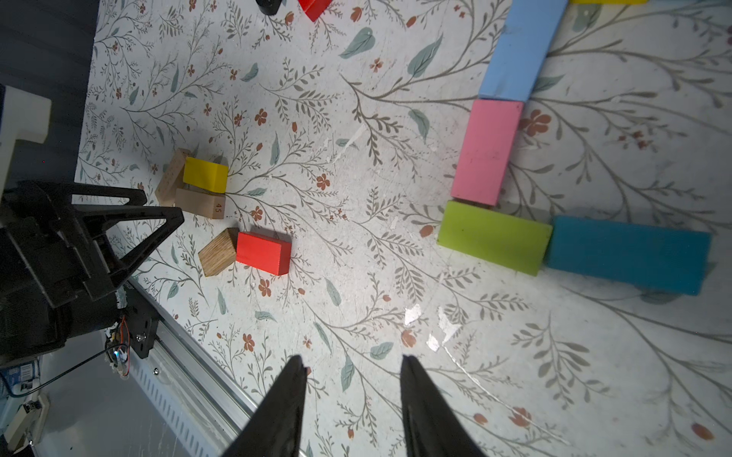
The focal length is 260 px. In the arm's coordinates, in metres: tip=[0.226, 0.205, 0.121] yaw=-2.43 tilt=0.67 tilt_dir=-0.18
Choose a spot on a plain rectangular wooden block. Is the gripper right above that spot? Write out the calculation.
Plain rectangular wooden block: at (654, 258)
Spot straight below the gripper: (422, 301)
Error right in the image: about 0.121 m
Error up in the image: about 0.038 m
Image right, in the arm's axes = (cos(yaw), sin(yaw)) = (cos(-2.43), sin(-2.43)) = (-0.757, -0.653)
Image up, in the arm's axes = (-sin(yaw), cos(yaw)) = (0.653, -0.757)
Move = error right * image right + error up * image up = 0.121 * (-0.757, -0.653) + 0.038 * (0.653, -0.757) = (-0.067, -0.108) m
Target = tip + move = (0.226, 0.205) + (-0.067, -0.108) = (0.159, 0.097) m
Length of the move = sqrt((-0.067)^2 + (-0.108)^2) = 0.127 m
Lined up (within 0.02 m)? 0.127 >= 0.02, so no
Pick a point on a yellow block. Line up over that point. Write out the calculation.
Yellow block: at (207, 175)
Spot straight below the gripper: (422, 301)
Error right in the image: about -0.236 m
Error up in the image: about 0.109 m
Image right, in the arm's axes = (cos(yaw), sin(yaw)) = (cos(-2.43), sin(-2.43)) = (-0.757, -0.653)
Image up, in the arm's axes = (-sin(yaw), cos(yaw)) = (0.653, -0.757)
Move = error right * image right + error up * image up = -0.236 * (-0.757, -0.653) + 0.109 * (0.653, -0.757) = (0.250, 0.072) m
Target = tip + move = (0.226, 0.205) + (0.250, 0.072) = (0.476, 0.277) m
Length of the move = sqrt(0.250^2 + 0.072^2) = 0.260 m
Lined up before the move (within 0.02 m)? 0.260 >= 0.02, so no
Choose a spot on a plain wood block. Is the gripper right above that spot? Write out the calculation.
Plain wood block: at (494, 115)
Spot straight below the gripper: (422, 301)
Error right in the image: about 0.049 m
Error up in the image: about 0.119 m
Image right, in the arm's axes = (cos(yaw), sin(yaw)) = (cos(-2.43), sin(-2.43)) = (-0.757, -0.653)
Image up, in the arm's axes = (-sin(yaw), cos(yaw)) = (0.653, -0.757)
Move = error right * image right + error up * image up = 0.049 * (-0.757, -0.653) + 0.119 * (0.653, -0.757) = (0.041, -0.122) m
Target = tip + move = (0.226, 0.205) + (0.041, -0.122) = (0.267, 0.083) m
Length of the move = sqrt(0.041^2 + (-0.122)^2) = 0.129 m
Lined up (within 0.02 m)? 0.129 >= 0.02, so no
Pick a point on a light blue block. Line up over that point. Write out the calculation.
Light blue block: at (535, 16)
Spot straight below the gripper: (422, 301)
Error right in the image: about 0.072 m
Error up in the image: about 0.169 m
Image right, in the arm's axes = (cos(yaw), sin(yaw)) = (cos(-2.43), sin(-2.43)) = (-0.757, -0.653)
Image up, in the arm's axes = (-sin(yaw), cos(yaw)) = (0.653, -0.757)
Move = error right * image right + error up * image up = 0.072 * (-0.757, -0.653) + 0.169 * (0.653, -0.757) = (0.056, -0.175) m
Target = tip + move = (0.226, 0.205) + (0.056, -0.175) = (0.282, 0.030) m
Length of the move = sqrt(0.056^2 + (-0.175)^2) = 0.184 m
Lined up before the move (within 0.02 m)? 0.184 >= 0.02, so no
